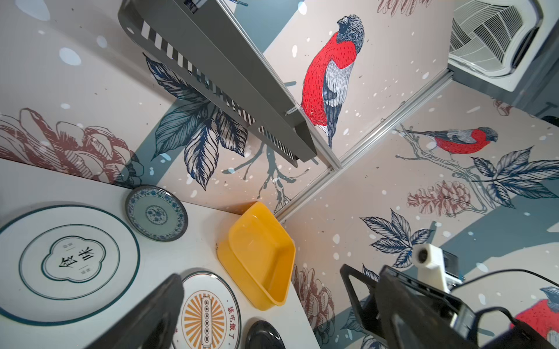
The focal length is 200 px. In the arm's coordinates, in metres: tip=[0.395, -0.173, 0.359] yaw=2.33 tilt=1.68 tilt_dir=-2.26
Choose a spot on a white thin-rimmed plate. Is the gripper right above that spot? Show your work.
White thin-rimmed plate: pixel (70, 250)
Where the gripper would land: below the image
Error right in the image ≈ -0.130 m
Error up in the image ≈ 0.193 m
Image right, in the arm's axes = (cos(yaw), sin(yaw)) = (cos(2.33), sin(2.33)) = (-0.688, 0.725)
Image up, in the arm's axes = (-sin(yaw), cos(yaw)) = (-0.725, -0.688)
Move = error right · image right + error up · image up = -0.130 · (-0.688, 0.725) + 0.193 · (-0.725, -0.688) = (-0.050, -0.227) m
Target = tip + move = (0.395, -0.173) + (-0.050, -0.227) = (0.345, -0.400) m
Distance to move = √((-0.050)² + (-0.227)²) = 0.232 m
Lined up (within 0.02 m)? 0.232 ≥ 0.02, so no
